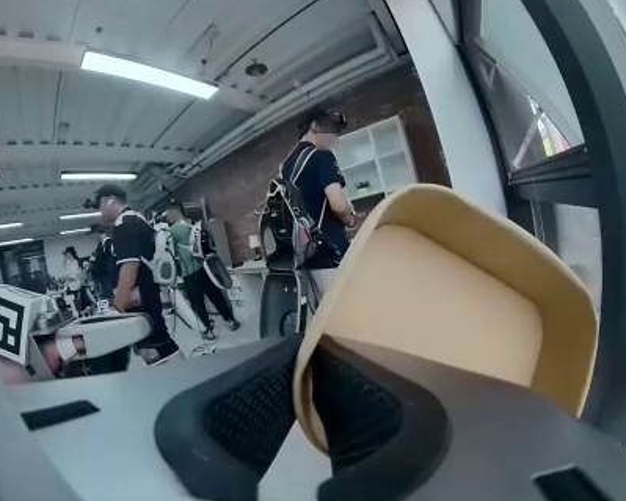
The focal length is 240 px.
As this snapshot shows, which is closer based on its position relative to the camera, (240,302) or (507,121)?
(507,121)

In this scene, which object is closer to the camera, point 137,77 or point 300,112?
point 137,77

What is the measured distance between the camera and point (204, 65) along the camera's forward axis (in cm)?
169.4

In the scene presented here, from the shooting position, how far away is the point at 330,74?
1.878m

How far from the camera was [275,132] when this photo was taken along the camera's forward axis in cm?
276.9

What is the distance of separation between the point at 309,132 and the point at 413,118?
4.580 feet

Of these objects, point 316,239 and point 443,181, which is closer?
point 316,239

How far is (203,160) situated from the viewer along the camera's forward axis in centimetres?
317.0

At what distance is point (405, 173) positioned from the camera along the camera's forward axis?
1.962 m

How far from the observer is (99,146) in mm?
2320

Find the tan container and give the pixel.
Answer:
(462, 303)

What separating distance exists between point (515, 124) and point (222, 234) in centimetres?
371.4

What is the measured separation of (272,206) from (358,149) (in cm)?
143.0

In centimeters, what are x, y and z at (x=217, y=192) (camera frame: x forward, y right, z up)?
(355.6, -155.7, 91.5)

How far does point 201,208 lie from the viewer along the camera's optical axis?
3.757m

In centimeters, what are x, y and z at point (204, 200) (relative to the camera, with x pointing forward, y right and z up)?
(377.7, -188.0, 83.6)

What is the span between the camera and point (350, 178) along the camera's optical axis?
2.290 metres

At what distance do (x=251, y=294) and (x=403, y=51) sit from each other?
10.851ft
